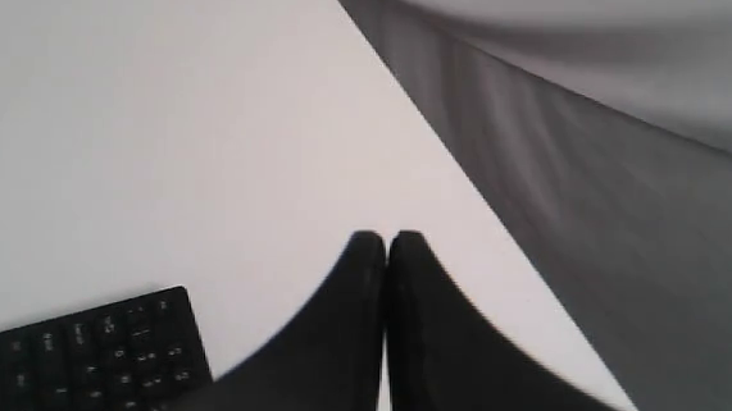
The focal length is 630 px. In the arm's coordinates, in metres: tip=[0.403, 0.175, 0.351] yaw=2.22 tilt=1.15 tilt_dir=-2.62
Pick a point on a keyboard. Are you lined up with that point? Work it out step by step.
Keyboard: at (62, 383)
Where the gripper would land if lowered straight down: below the picture
Offset right in the picture ≈ -0.111 m
Offset up in the picture ≈ 0.115 m
Picture right, in the arm's axes = (cos(yaw), sin(yaw)) = (cos(2.22), sin(2.22)) = (-0.605, 0.797)
Picture up, in the arm's axes = (-sin(yaw), cos(yaw)) = (-0.797, -0.605)
Move = offset right · picture right + offset up · picture up = -0.111 · (-0.605, 0.797) + 0.115 · (-0.797, -0.605) = (-0.025, -0.158) m
Target = tip + move = (0.403, 0.175) + (-0.025, -0.158) = (0.378, 0.017) m
Distance to move = √((-0.025)² + (-0.158)²) = 0.160 m
Lined up (within 0.02 m)? 0.160 ≥ 0.02, so no
